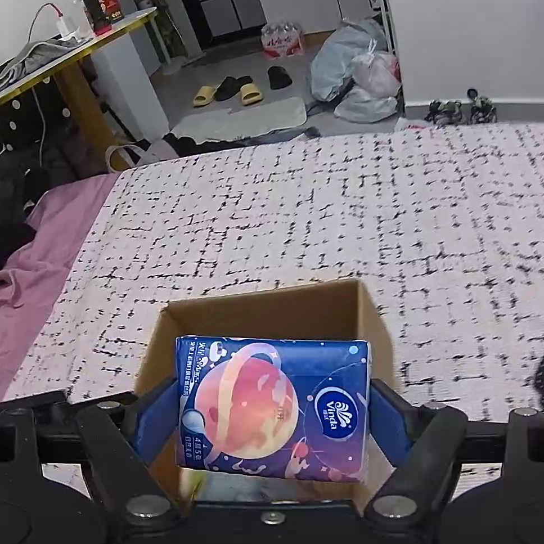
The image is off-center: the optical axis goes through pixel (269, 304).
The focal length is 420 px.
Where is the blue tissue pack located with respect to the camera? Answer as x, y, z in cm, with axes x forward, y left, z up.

(12.0, 0.3, -3.6)

